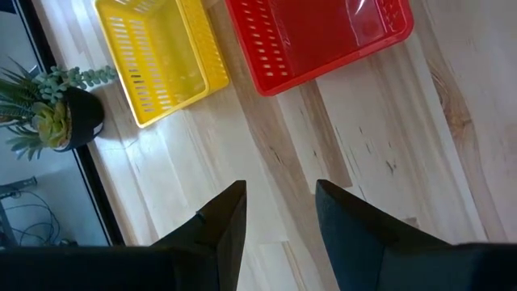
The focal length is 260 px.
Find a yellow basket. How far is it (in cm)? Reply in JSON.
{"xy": [158, 35], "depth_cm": 33.1}
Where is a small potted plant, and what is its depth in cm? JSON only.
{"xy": [51, 111], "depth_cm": 34.9}
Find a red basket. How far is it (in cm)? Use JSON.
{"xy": [304, 36], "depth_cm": 24.7}
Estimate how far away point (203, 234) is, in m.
0.063
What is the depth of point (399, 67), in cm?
21.9
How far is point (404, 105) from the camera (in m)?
0.222
